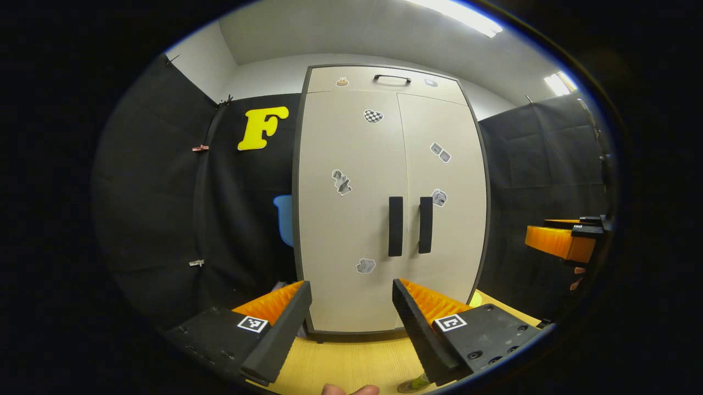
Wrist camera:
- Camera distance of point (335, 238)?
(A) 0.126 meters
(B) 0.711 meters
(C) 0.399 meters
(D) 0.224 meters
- C
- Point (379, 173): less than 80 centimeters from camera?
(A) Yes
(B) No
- A
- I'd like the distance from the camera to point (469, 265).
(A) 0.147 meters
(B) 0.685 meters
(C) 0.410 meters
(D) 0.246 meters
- C
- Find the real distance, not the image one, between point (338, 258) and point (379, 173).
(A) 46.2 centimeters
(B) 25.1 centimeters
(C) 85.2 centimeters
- B
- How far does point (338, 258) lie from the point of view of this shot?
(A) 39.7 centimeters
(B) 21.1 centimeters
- A
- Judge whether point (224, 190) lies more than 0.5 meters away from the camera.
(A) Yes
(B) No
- A
